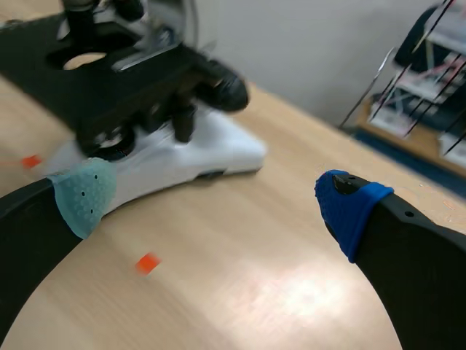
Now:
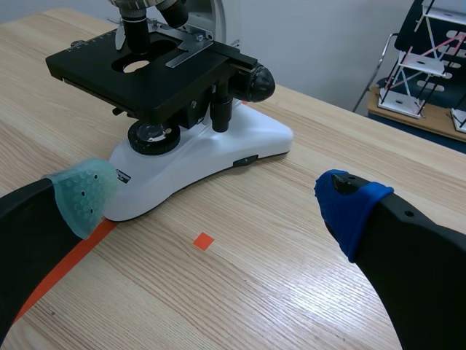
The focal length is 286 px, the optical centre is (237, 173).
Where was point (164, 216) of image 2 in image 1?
[109, 228]
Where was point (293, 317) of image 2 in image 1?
out of view
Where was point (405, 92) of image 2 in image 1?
[396, 111]
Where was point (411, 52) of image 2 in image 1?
[409, 69]
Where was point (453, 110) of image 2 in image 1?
[443, 133]
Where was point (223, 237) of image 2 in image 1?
[171, 260]
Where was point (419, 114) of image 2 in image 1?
[407, 134]
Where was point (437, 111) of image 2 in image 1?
[425, 135]
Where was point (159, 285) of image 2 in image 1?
[88, 311]
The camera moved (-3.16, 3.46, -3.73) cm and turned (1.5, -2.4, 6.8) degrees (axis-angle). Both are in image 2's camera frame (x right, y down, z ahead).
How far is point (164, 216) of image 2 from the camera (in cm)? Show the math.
Match in image 1: (109, 228)
Lens distortion: small
With the camera's turn undone = (109, 228) rotated by (-1.5, 2.4, -6.8) degrees = (130, 249)
Shift in x = 130 - 164 = -34 px
Pixels from centre = 130 - 237 = -107 px
Depth = (focal length * move right - pixels from centre * move ahead) / shift = (286 * (-3.16) - (-107) * (-3.73)) / (-34) = (-903.76 - 399.11) / (-34) = -1302.87 / (-34) = 38.3 cm
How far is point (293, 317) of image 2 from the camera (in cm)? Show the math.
Match in image 1: out of view, so can't triangulate
Estimated depth ~ 30.6 cm
